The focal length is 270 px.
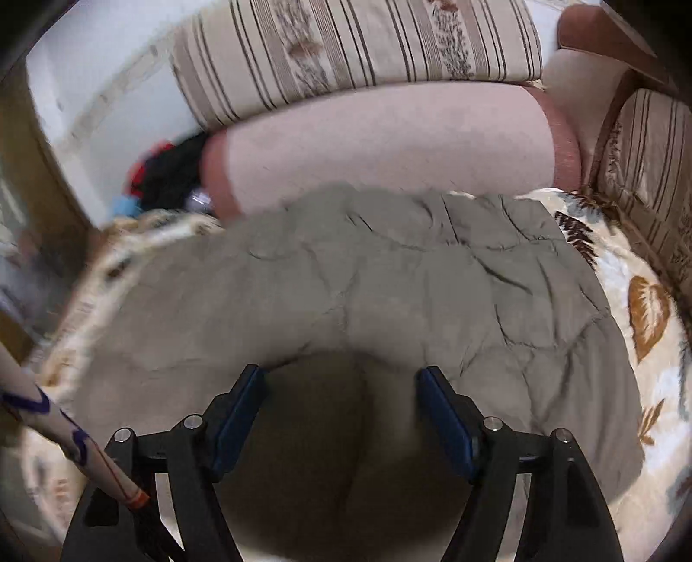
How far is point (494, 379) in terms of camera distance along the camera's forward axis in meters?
0.119

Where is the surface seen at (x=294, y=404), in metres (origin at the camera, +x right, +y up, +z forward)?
(-0.022, -0.050, 0.117)

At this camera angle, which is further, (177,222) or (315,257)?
(177,222)

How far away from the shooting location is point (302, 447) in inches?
4.08

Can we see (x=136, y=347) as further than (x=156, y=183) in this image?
No

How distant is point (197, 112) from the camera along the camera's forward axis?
15.36 inches

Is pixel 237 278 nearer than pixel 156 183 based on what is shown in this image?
Yes

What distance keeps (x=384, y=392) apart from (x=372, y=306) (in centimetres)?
4.8

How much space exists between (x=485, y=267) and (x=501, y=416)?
0.314ft

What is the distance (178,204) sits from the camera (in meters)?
0.540

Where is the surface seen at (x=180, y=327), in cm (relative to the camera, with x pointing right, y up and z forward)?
(-11.6, -2.0, 16.5)

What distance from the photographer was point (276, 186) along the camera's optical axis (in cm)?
45.3

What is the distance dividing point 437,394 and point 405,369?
1.25 inches

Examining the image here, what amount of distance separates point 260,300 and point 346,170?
348mm

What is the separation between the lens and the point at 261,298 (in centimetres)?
15.9

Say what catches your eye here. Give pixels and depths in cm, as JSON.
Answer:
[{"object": "jacket", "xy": [389, 281], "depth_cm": 15.3}]

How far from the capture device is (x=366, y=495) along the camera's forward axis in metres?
0.089

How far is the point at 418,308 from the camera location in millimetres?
143
